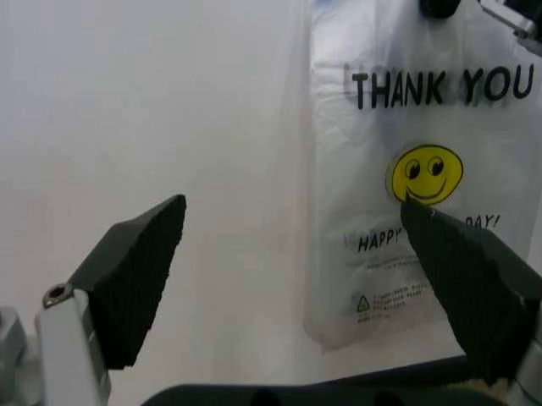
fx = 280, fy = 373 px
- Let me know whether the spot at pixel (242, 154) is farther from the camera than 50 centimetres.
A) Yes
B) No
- B
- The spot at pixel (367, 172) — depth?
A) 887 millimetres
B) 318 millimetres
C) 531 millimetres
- B
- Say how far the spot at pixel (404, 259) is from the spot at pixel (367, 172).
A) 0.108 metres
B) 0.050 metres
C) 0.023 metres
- A
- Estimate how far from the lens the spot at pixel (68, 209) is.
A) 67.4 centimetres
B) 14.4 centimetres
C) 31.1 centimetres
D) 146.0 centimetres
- C
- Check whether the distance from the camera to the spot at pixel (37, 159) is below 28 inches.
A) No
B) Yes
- B
